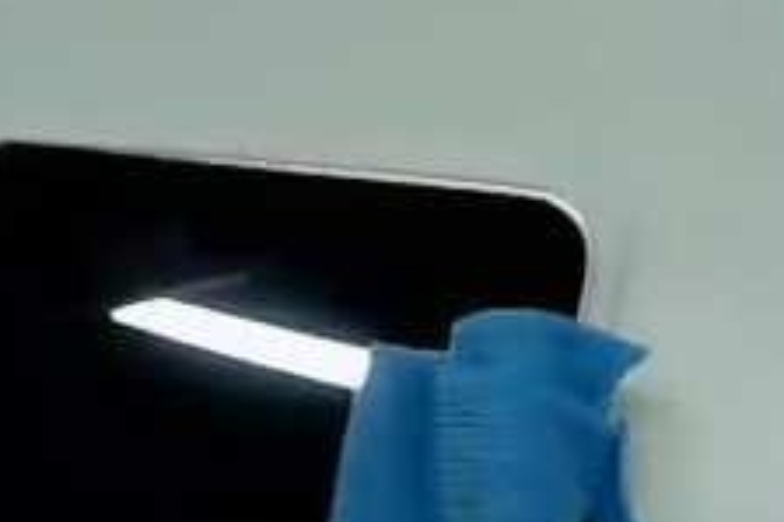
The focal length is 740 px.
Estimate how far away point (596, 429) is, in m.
0.114
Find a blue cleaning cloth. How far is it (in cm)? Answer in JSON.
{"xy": [484, 446], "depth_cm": 10.9}
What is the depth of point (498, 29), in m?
0.195
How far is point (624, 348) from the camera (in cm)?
12.3
